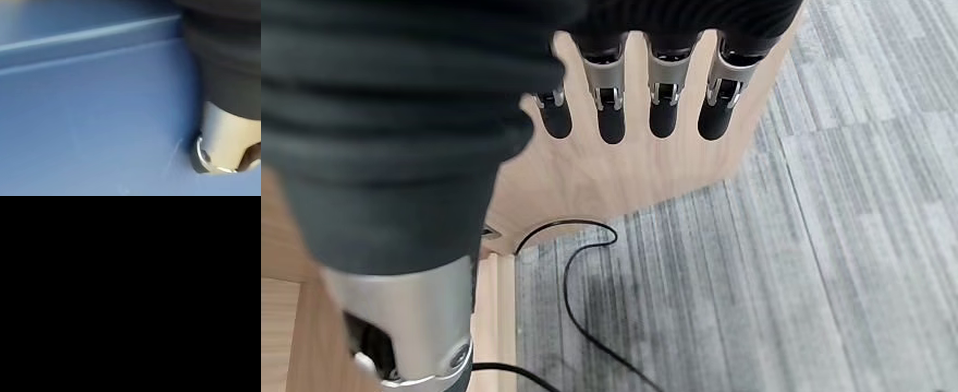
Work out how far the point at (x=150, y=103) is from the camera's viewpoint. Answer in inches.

about 3.2 in

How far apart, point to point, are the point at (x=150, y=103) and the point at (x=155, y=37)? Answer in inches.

about 0.9 in

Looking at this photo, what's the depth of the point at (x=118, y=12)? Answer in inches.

about 2.8 in

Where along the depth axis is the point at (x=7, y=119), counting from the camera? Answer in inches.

about 2.6 in

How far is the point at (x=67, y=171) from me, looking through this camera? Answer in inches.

about 3.2 in

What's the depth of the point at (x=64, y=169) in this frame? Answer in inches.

about 3.2 in

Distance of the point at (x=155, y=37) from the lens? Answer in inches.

about 2.8 in

